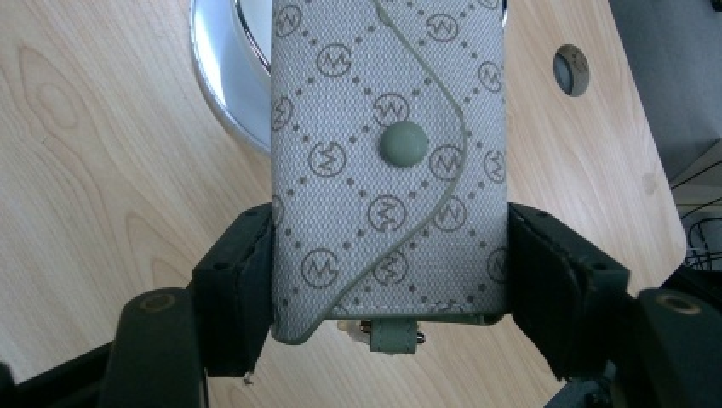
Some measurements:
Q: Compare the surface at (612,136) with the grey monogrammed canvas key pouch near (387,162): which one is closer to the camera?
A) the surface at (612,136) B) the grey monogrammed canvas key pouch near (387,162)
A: B
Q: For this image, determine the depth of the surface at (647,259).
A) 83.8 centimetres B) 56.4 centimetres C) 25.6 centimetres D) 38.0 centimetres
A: D
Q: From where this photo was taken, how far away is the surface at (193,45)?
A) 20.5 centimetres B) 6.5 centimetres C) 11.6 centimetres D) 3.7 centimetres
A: A
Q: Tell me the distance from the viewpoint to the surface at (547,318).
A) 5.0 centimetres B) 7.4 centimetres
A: B
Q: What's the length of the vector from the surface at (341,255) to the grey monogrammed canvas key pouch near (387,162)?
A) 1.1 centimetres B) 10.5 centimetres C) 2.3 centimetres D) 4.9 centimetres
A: C
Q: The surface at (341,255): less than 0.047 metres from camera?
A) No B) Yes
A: A
